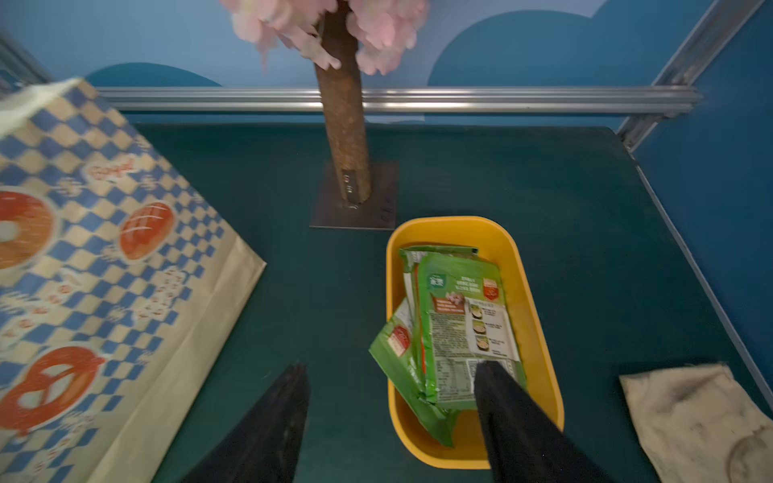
Are the parallel jaws to the left of the blue-and-white checked paper bag @ (130,274)?
A: Yes
B: No
B

Toward which side edge of the image should the yellow tub @ (447,230) be moved to line up with the gripper?
A: right
B: left
B

Is the packet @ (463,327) too far for the gripper's fingertips, given they can travel 10 cm at most?
A: Yes
B: No
A

is the yellow tub @ (447,230) down or up from the packet in the frame
A: down
B: up
B

What depth direction, closer to the camera or farther from it, takes the blue-and-white checked paper bag @ (130,274) to the yellow tub @ (447,230)?
A: closer
B: farther
B

